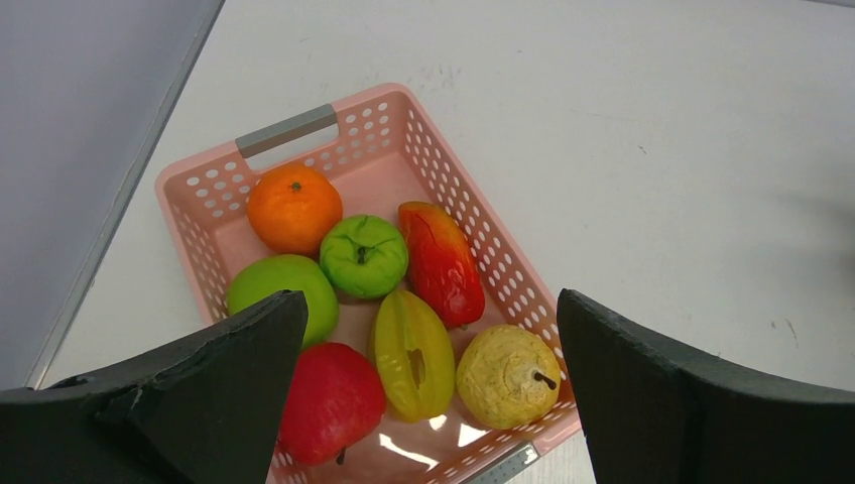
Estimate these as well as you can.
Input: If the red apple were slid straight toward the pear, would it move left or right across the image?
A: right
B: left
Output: A: right
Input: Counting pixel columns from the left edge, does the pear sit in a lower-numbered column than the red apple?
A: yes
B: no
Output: B: no
